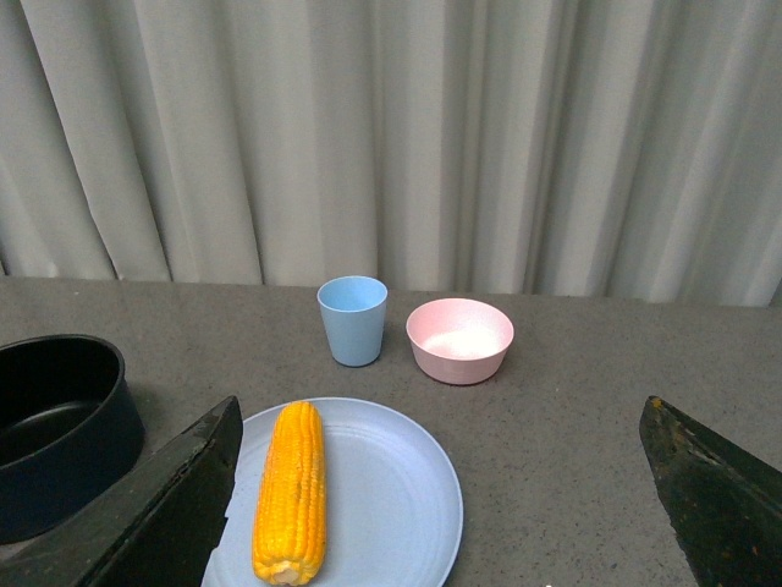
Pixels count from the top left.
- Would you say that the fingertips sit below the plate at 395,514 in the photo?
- No.
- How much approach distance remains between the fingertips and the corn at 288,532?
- ~13.0 centimeters.
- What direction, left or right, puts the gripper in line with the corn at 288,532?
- Left.
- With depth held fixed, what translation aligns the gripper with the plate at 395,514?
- Left: 0.6 centimeters, then down: 27.6 centimeters.
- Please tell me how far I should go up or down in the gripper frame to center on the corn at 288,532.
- Down: 23.3 centimeters.
